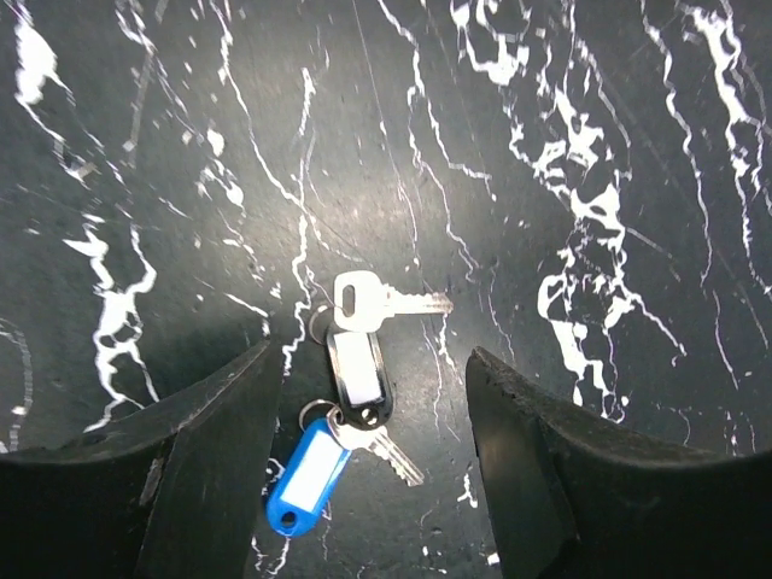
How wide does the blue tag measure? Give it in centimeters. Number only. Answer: 2.1
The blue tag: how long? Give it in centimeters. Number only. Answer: 4.3
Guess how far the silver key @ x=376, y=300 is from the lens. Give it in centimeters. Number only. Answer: 20.1
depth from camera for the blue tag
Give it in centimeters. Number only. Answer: 18.9
